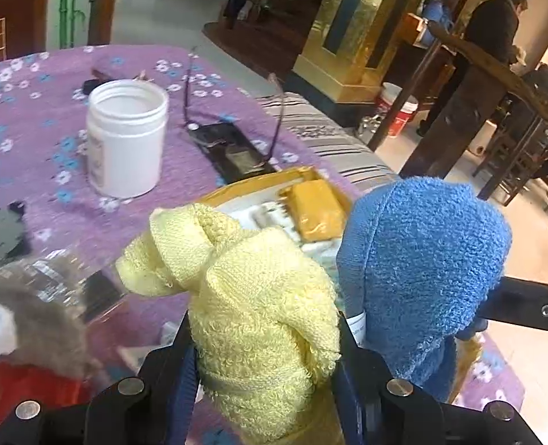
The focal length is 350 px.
Now find how far pixel (525, 227) is from pixel (15, 232).
A) 7.15 meters
B) 3.27 meters
C) 15.63 meters
B
Does pixel (15, 232) or pixel (405, 56) sit farther from the camera?
A) pixel (15, 232)
B) pixel (405, 56)
B
Taking depth into account, what's the distance between pixel (405, 56) and pixel (117, 214)?
A) 8.81 meters
B) 2.56 meters
C) 1.38 meters
D) 4.75 meters
B
I want to know how far pixel (525, 227) is from the camera.
A) 4.03 meters
B) 2.48 meters
B
What's the distance from my viewpoint to pixel (117, 214)?
A) 0.63 meters
B) 0.34 meters
B
